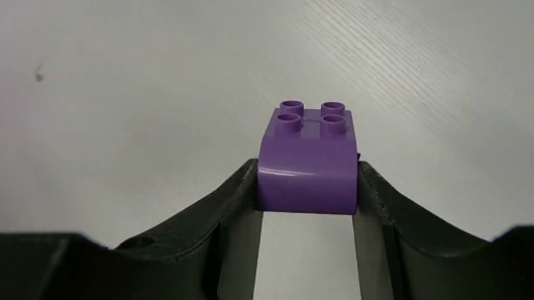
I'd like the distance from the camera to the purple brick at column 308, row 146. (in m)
The photo places the purple brick at column 308, row 146 at a depth of 0.132 m.
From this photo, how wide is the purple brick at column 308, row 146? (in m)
Side to side, the width of the purple brick at column 308, row 146 is about 0.031 m.
